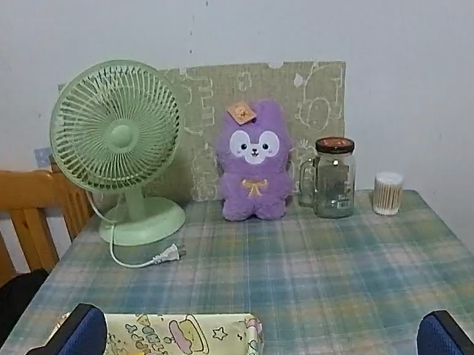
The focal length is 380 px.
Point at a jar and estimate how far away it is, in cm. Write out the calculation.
Location: (334, 176)
Opposite edges: (326, 137), (326, 217)
Size in the image = 217 - 137 = 80 px
Actual size ≈ 15.1 cm
Depth = focal length × actual size / size in the image = 380 × 15.1 / 80 = 71.7 cm
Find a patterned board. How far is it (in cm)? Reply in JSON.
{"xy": [317, 101], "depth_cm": 74.4}
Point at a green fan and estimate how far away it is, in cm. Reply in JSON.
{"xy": [116, 139], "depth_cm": 53.2}
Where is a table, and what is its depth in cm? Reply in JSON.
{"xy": [348, 292], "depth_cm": 50.8}
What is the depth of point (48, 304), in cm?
49.6
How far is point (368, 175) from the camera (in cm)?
81.0
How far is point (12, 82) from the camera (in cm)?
68.3
